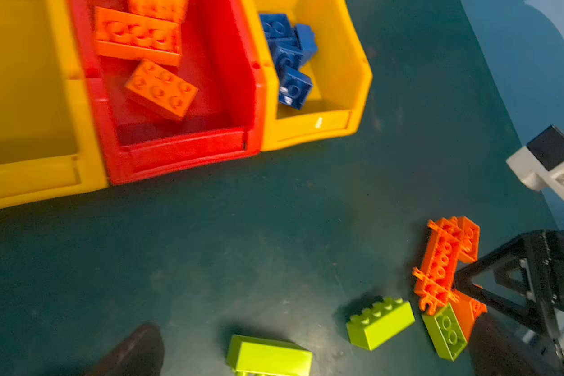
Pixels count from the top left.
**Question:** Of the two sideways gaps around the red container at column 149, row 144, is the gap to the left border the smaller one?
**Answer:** Yes.

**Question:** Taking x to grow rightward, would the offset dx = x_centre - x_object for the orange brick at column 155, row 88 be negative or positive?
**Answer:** Positive.

